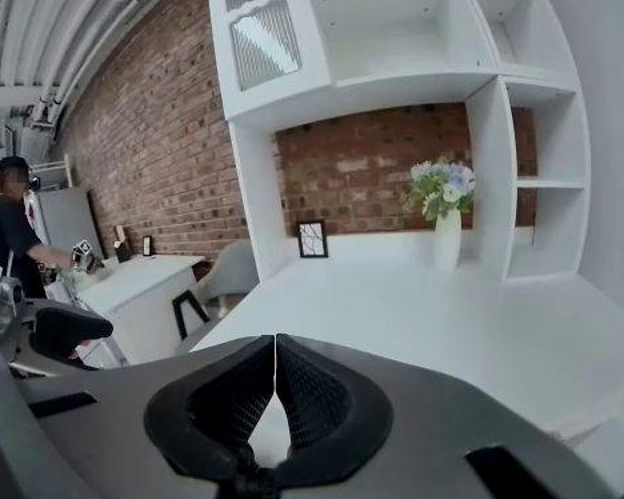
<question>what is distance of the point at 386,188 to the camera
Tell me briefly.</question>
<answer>72.0 cm, roughly.</answer>
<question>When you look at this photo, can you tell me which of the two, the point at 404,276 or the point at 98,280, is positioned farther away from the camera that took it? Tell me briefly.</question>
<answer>Farther: the point at 98,280</answer>
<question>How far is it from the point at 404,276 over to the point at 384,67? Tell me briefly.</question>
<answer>It's about 66.4 cm.</answer>
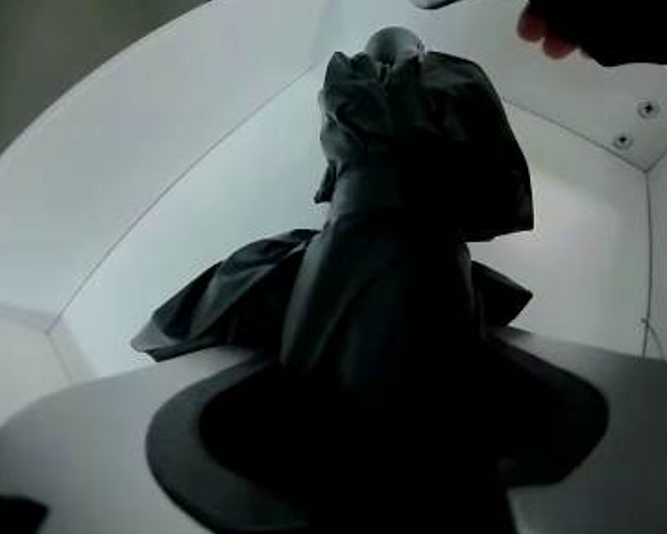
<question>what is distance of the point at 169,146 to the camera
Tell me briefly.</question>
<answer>13.8 cm, roughly.</answer>
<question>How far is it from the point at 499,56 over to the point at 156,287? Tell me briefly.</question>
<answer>It's about 24.9 cm.</answer>
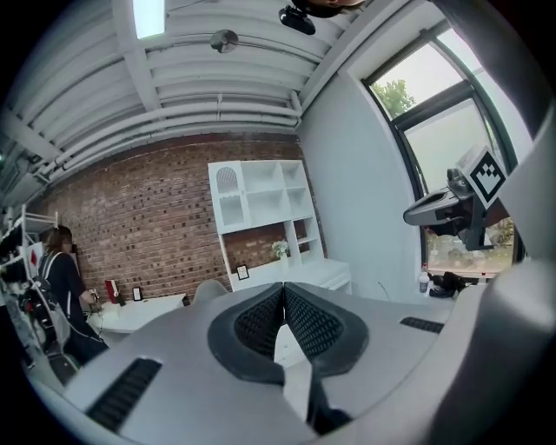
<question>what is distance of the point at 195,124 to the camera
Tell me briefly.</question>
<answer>116.5 cm, roughly.</answer>
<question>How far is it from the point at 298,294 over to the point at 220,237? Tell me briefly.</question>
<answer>It's about 109.9 cm.</answer>
